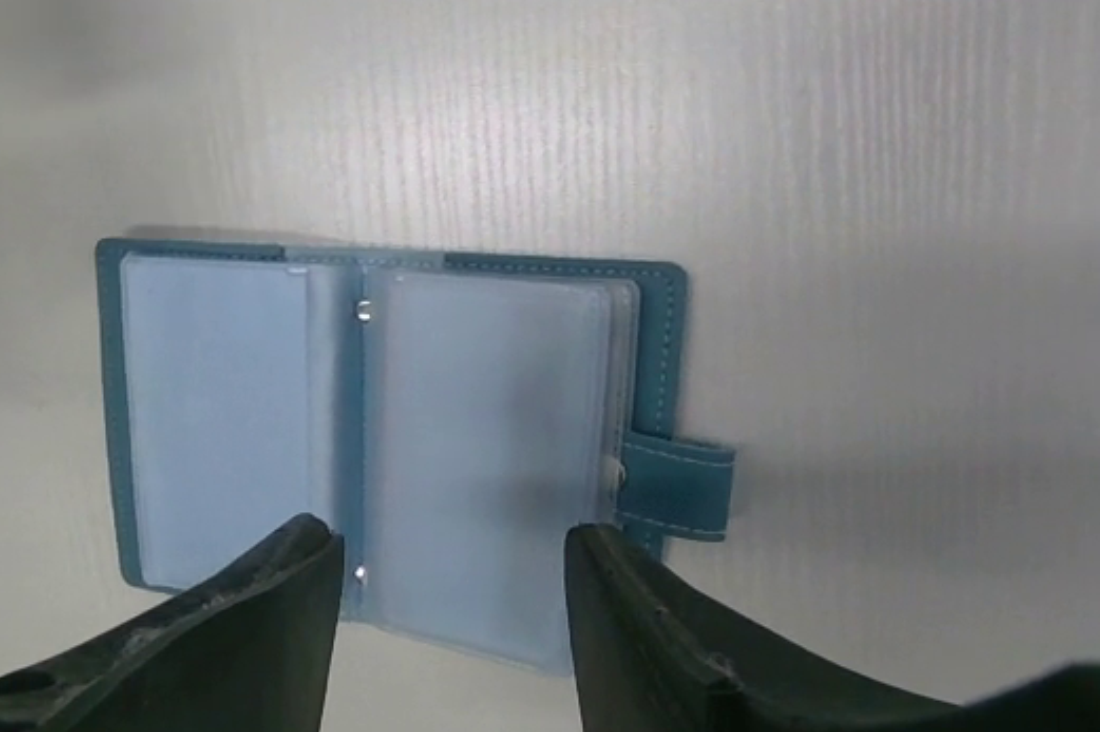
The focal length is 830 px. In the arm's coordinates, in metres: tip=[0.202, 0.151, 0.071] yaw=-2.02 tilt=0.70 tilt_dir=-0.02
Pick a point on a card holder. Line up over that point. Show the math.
Card holder: at (452, 408)
Where the gripper would land: (522, 465)
Gap right in the image: about -0.018 m
Gap up in the image: about 0.012 m
Image right, in the arm's axes = (cos(yaw), sin(yaw)) = (cos(-2.02), sin(-2.02)) = (-0.434, -0.901)
Image up, in the arm's axes = (-sin(yaw), cos(yaw)) = (0.901, -0.434)
Move = gap right * image right + gap up * image up = -0.018 * (-0.434, -0.901) + 0.012 * (0.901, -0.434) = (0.019, 0.011) m
Target = tip + move = (0.202, 0.151) + (0.019, 0.011) = (0.221, 0.162) m
Length of the move = sqrt(0.019^2 + 0.011^2) = 0.022 m
Lined up before the move (within 0.02 m)? 0.022 >= 0.02, so no
